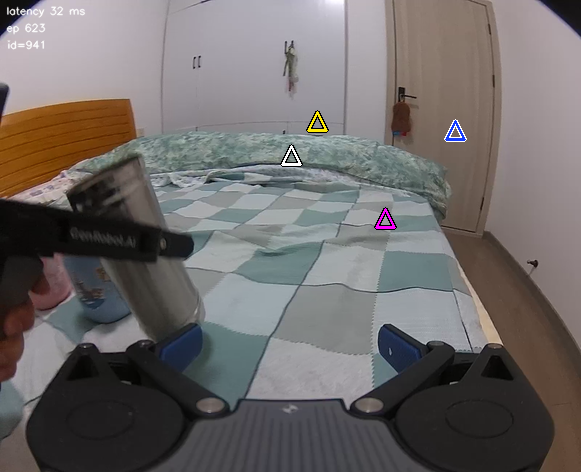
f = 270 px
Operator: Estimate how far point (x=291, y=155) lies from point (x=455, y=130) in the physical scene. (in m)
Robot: 1.54
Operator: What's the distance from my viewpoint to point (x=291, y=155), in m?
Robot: 0.86
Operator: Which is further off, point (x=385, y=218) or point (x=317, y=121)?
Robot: point (x=317, y=121)
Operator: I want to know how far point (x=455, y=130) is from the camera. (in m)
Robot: 1.57
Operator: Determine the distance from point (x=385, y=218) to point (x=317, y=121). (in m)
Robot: 1.64
